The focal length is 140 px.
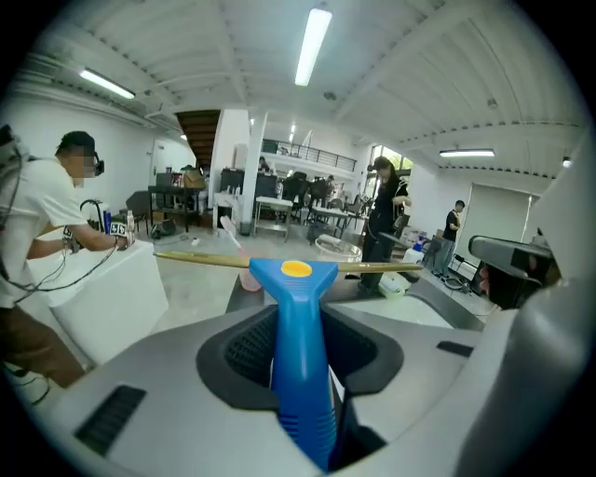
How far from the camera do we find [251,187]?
3022mm

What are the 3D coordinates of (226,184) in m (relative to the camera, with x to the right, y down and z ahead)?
(-1.725, -1.245, 3.117)

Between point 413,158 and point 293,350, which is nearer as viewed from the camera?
point 293,350

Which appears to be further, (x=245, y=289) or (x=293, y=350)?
(x=245, y=289)

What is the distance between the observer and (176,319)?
0.93 m

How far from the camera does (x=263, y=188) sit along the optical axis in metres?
3.38

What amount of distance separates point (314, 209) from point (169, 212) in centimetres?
366.0

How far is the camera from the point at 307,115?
270.9cm

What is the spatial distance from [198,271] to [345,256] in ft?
6.24

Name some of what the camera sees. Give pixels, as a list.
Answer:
- blade (201,261)
- handle (304,373)

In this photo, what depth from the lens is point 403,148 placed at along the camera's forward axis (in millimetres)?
3154

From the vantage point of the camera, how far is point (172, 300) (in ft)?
3.60

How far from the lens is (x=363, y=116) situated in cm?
259.7

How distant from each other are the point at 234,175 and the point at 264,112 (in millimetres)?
1637

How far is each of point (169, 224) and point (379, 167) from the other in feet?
12.26

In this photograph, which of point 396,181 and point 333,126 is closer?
point 396,181

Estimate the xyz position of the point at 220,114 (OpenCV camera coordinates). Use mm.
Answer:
(-1915, -3018, 2579)

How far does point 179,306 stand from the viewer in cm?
106.0
